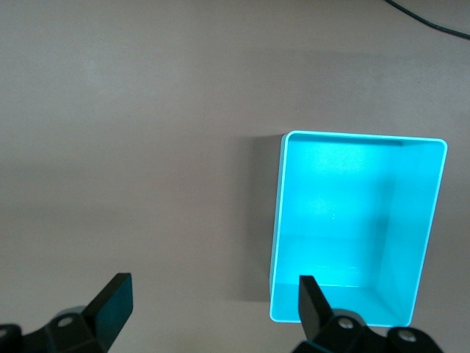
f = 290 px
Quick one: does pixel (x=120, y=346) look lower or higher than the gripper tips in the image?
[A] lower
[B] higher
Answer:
[A] lower
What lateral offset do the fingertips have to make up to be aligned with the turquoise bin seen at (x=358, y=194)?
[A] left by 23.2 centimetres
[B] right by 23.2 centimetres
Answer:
[B] right by 23.2 centimetres
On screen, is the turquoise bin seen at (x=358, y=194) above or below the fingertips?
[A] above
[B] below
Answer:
[A] above
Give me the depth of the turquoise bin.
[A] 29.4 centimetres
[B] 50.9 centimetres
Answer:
[B] 50.9 centimetres
